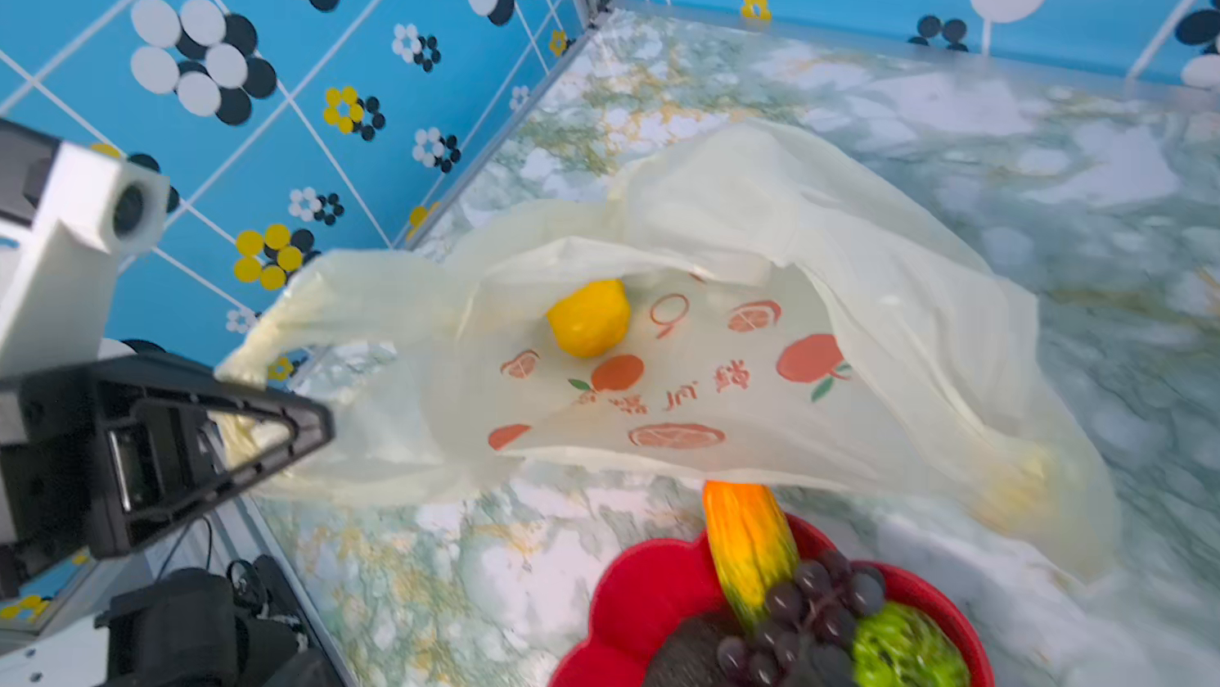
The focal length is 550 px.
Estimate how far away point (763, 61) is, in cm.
57.0
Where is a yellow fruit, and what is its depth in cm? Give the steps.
Pixel: (589, 319)
Endpoints: (554, 336), (629, 305)
Span in pixels = sqrt((629 - 554)**2 + (336 - 305)**2) = 81 px
Real span ~ 6.8 cm
Depth = focal length * real span / span in pixels = 550 * 6.8 / 81 = 46.2 cm
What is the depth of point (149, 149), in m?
0.510
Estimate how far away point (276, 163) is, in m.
0.591
